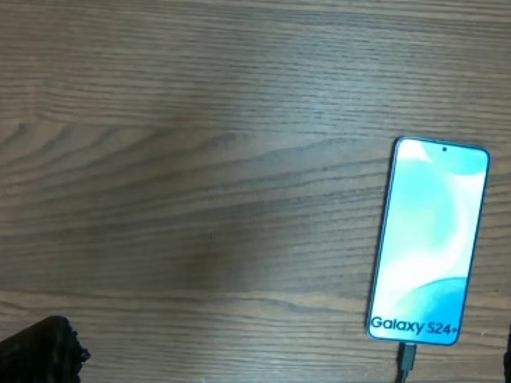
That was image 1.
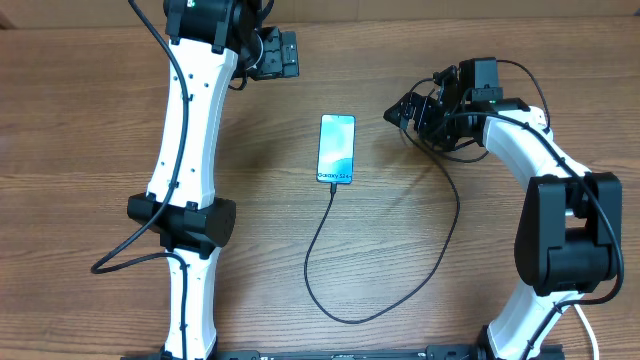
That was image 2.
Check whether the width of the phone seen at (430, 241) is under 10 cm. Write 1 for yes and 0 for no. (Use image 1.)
1
